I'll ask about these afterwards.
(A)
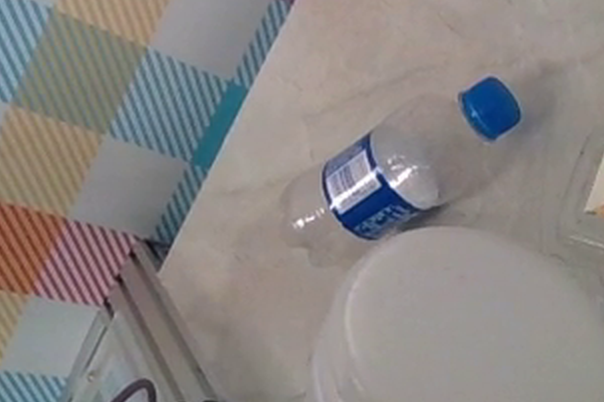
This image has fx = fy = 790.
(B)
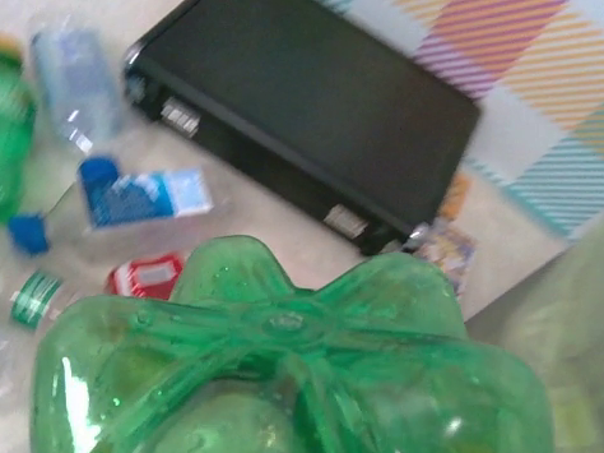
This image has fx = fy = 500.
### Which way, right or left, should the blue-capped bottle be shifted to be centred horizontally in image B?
Right

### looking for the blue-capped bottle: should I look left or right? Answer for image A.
Right

